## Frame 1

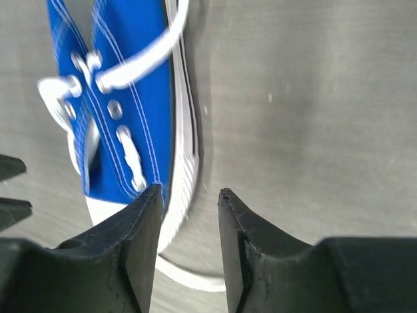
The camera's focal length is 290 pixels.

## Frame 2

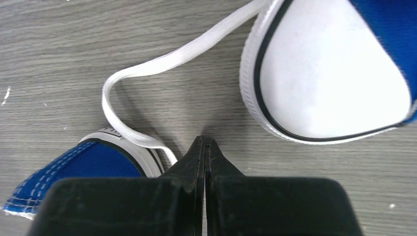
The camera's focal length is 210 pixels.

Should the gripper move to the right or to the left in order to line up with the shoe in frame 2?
left

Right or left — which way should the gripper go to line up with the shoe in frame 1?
left

